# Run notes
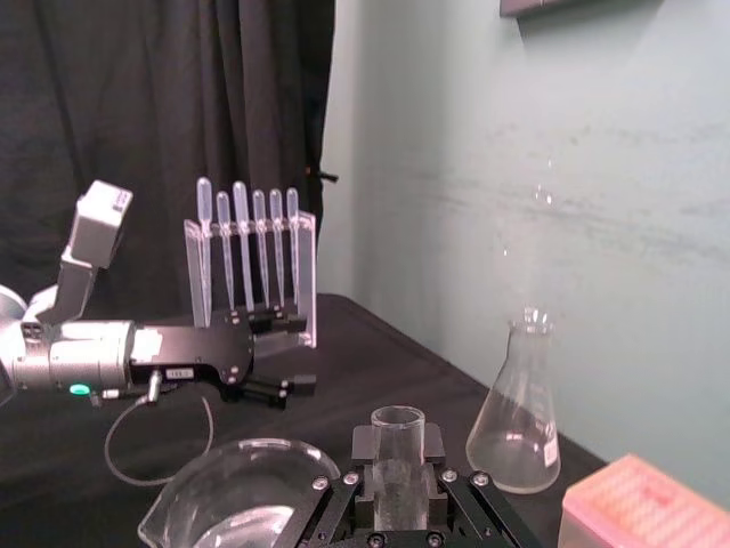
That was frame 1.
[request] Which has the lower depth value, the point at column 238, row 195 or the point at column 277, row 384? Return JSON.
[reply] {"result": "point at column 277, row 384"}
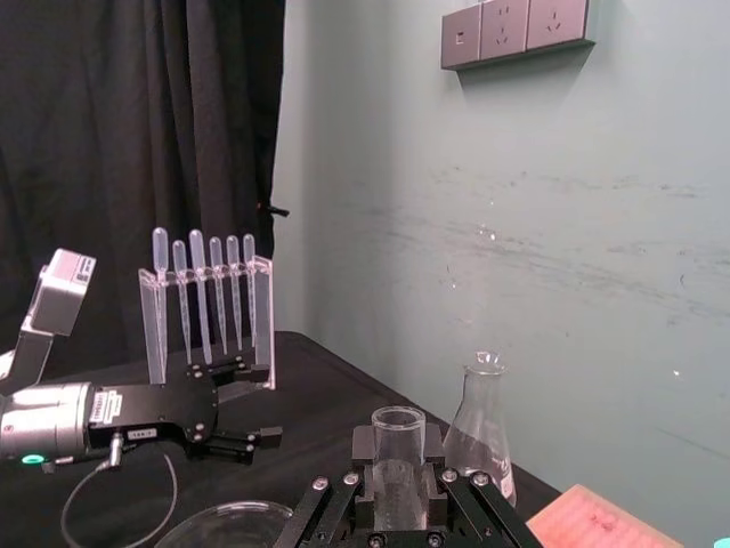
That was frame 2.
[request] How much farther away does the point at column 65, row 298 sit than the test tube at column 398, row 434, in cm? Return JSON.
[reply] {"result_cm": 12.5}
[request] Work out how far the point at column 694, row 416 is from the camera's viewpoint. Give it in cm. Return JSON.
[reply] {"result_cm": 58.0}
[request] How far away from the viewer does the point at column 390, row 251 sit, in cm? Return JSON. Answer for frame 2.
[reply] {"result_cm": 104.3}
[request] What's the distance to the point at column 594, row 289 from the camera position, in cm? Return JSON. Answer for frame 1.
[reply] {"result_cm": 70.0}
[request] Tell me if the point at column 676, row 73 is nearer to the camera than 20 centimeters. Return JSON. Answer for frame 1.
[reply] {"result": false}
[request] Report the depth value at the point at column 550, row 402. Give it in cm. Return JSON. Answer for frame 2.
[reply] {"result_cm": 75.5}
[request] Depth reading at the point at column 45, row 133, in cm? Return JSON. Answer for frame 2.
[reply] {"result_cm": 97.9}
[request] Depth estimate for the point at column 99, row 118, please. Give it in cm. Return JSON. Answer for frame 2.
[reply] {"result_cm": 100.9}
